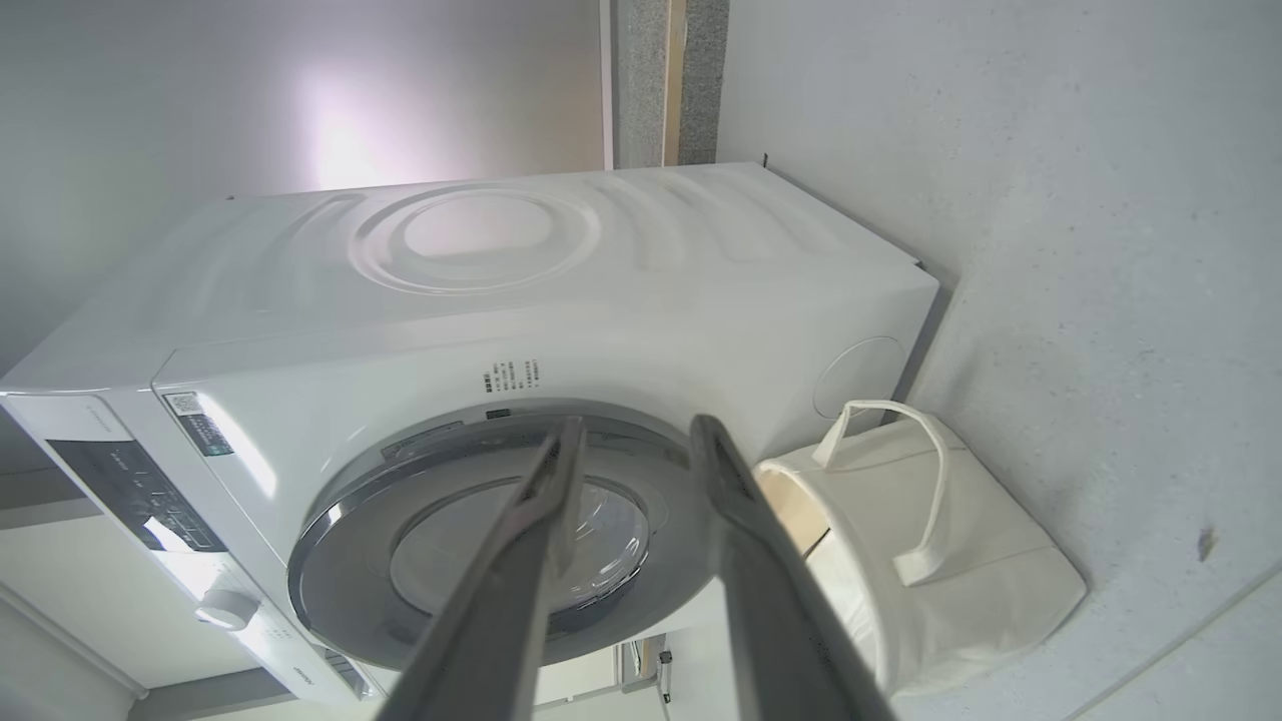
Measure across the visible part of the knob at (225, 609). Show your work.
True size ≈ 5.5 cm
Edge pixels: (201, 600), (250, 618)
Size in the image = √((250 − 201)² + (618 − 600)²) = 52 px
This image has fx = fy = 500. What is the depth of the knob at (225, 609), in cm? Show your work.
Distance from the camera = focal length × true size / size in the image = 500 × 5.5 / 52 = 52.9 cm
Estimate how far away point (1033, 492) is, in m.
0.456
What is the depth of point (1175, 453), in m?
0.337
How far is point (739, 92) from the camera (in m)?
0.886
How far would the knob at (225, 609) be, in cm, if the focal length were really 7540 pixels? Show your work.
Distance from the camera = focal length × true size / size in the image = 7540 × 5.5 / 52 = 797.5 cm
